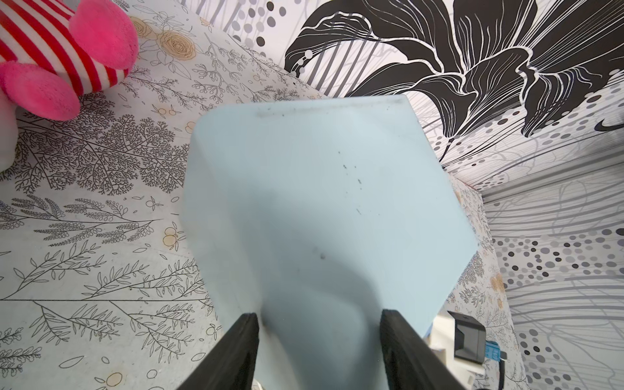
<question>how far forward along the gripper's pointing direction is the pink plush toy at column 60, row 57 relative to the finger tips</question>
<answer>That'd be 117 mm.</answer>
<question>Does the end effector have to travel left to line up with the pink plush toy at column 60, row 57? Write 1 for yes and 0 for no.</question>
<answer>1</answer>
